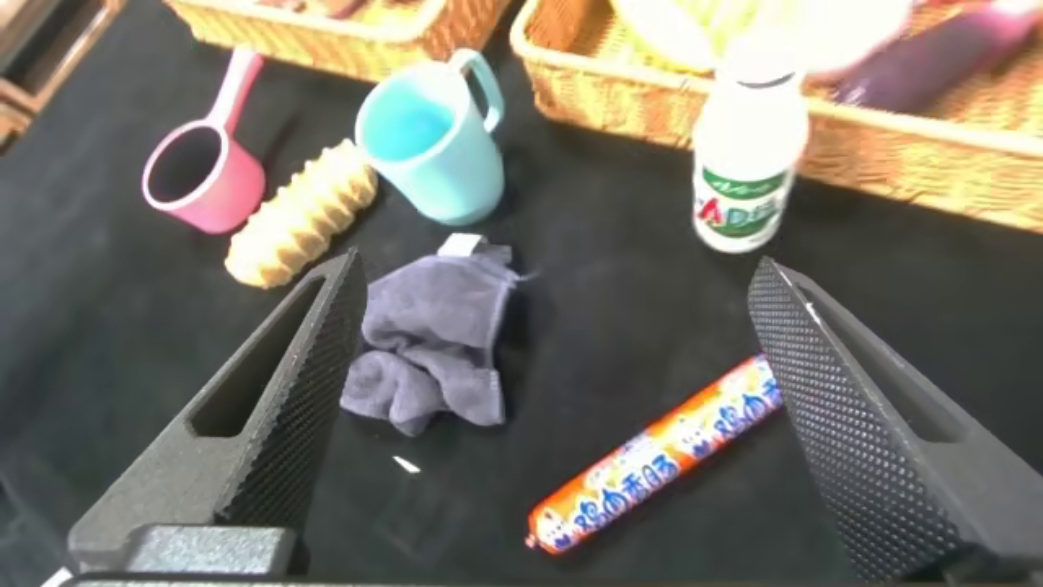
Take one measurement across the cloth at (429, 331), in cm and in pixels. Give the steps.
True size ~ 11.3 cm
Opposite edges: (420, 430), (437, 257)
Size in pixels = sqrt((437 - 420)**2 + (430 - 257)**2) = 174 px
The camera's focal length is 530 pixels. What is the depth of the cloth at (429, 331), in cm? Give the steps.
Distance = focal length * true size / size in pixels = 530 * 11.3 / 174 = 34.4 cm
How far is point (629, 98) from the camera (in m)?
0.344
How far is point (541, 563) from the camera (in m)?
0.302
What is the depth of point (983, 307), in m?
0.276
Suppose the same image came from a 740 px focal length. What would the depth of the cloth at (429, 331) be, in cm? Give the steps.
Distance = focal length * true size / size in pixels = 740 * 11.3 / 174 = 48.1 cm
